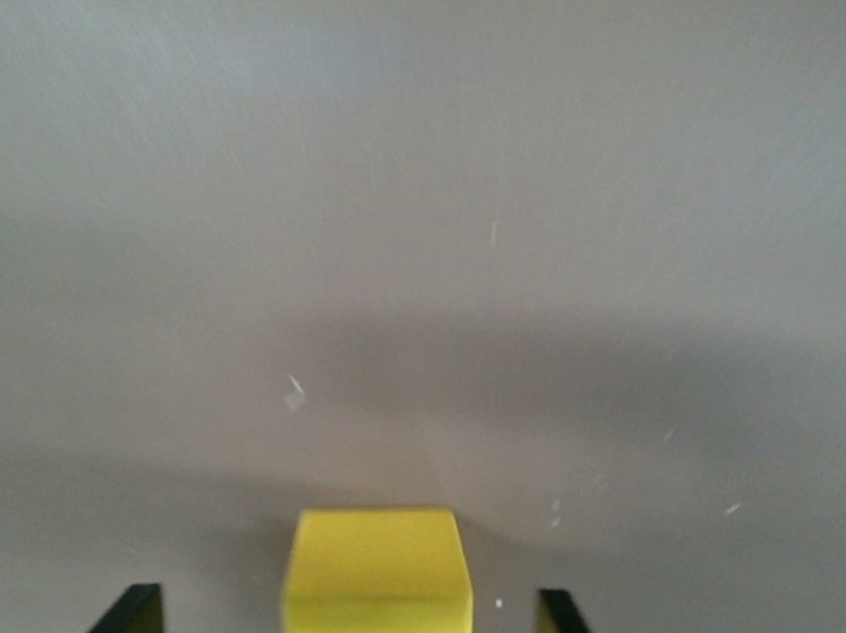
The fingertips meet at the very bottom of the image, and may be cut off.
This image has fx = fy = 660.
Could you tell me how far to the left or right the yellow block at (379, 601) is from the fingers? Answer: Right: 6 millimetres
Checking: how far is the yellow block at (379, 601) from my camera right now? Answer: Roughly 165 millimetres
